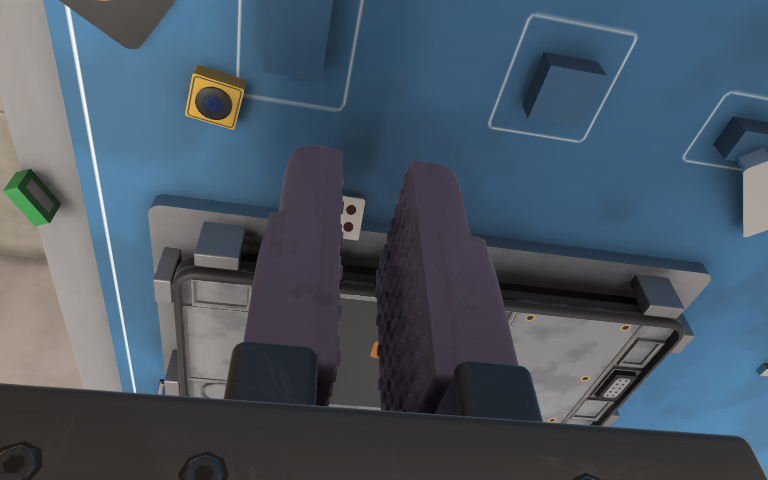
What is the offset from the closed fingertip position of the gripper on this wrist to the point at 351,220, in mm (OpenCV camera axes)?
(-4, -1, 33)

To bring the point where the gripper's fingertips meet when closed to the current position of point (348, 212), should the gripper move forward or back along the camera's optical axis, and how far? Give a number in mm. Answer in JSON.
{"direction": "forward", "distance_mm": 32}

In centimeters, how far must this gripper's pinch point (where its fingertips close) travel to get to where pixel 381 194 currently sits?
3.6

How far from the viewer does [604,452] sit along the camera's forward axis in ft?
0.230

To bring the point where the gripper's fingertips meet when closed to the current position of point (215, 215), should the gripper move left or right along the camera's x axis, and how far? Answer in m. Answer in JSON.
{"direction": "left", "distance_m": 0.043}

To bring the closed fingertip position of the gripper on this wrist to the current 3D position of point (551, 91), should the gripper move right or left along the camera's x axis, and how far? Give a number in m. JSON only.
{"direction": "right", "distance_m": 0.045}

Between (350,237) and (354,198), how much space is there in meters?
0.011

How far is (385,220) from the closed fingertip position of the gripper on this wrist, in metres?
0.042

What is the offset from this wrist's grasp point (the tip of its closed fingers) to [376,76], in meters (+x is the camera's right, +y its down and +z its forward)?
(0.003, -0.035, 0.009)

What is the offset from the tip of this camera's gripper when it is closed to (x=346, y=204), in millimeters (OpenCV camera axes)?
(-5, -6, 32)

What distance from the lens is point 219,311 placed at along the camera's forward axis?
17.3cm

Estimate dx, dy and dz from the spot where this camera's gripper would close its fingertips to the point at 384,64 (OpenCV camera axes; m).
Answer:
(0.005, -0.038, 0.007)

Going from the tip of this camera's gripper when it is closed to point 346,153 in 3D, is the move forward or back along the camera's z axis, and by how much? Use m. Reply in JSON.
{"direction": "forward", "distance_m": 0.024}

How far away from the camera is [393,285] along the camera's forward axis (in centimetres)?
12.1

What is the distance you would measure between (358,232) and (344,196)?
1.1cm

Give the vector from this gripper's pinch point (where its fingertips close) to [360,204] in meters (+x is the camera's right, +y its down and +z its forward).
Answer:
(-0.001, -0.006, 0.032)

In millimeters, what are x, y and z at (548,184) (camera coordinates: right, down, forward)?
(47, -16, 165)

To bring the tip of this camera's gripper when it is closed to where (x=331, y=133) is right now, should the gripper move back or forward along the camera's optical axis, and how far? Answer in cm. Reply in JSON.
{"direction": "forward", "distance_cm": 2.0}

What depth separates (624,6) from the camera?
0.130 metres
